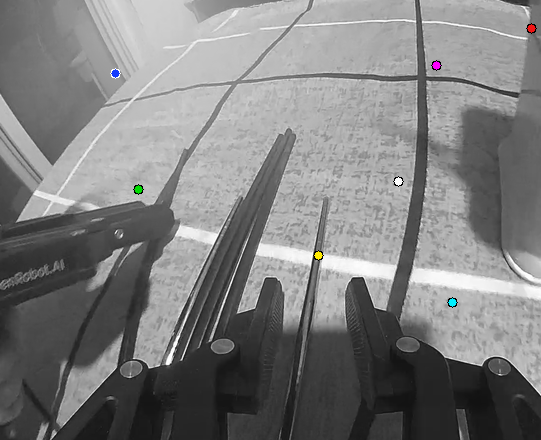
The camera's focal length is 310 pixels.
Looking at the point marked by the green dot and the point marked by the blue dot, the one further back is the point marked by the blue dot.
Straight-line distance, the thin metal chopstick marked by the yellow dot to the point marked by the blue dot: one thousand nine hundred twenty-six millimetres.
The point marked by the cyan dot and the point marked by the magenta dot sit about one hundred ninety-five millimetres from each other.
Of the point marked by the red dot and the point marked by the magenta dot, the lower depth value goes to the point marked by the red dot.
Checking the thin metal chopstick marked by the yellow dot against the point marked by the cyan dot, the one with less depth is the point marked by the cyan dot.
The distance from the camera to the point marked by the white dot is one hundred forty-eight millimetres.
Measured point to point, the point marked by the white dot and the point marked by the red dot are one hundred seven millimetres apart.
